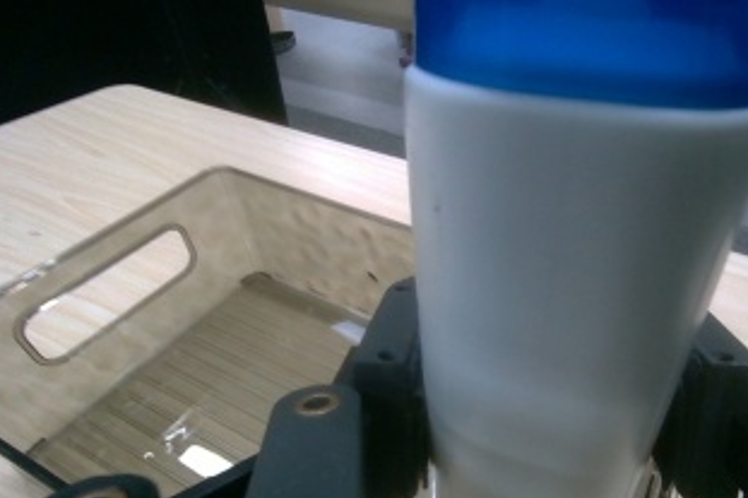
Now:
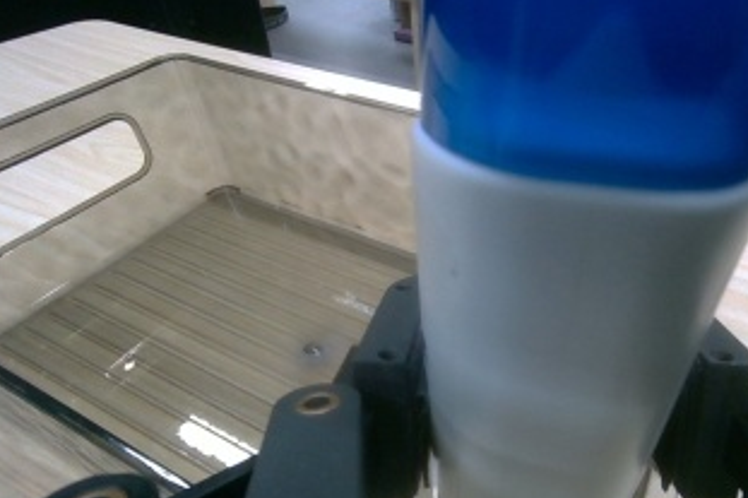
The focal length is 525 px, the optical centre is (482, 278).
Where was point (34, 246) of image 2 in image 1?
[96, 346]
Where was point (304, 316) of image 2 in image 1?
hidden
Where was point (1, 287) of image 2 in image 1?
[67, 384]
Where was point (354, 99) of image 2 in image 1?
[381, 217]
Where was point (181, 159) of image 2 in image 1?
[220, 254]
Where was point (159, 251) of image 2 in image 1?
[200, 339]
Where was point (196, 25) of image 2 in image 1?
[209, 60]
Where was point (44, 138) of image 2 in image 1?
[109, 254]
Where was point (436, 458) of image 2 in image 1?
on the gripper
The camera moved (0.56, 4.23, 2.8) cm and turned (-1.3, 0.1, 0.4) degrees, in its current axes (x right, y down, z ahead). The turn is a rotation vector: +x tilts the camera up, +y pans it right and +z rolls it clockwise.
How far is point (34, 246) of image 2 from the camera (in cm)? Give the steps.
In image 1: (96, 346)
Lens distortion: small
Without the rotation = (96, 346) rotated by (1.3, -0.1, -0.4) degrees = (96, 337)
Disparity in y = 337 − 246 = 91 px
Pixels from centre = 337 − 278 = 59 px
Depth = (focal length × move down − pixels from centre × move ahead) / disparity = (525 × 4.23 − 59 × 2.8) / 91 = (2220.75 − 165.2) / 91 = 2055.55 / 91 = 22.6 cm
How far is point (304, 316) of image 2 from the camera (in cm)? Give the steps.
In image 1: hidden, so can't triangulate
Depth ≈ 23.2 cm
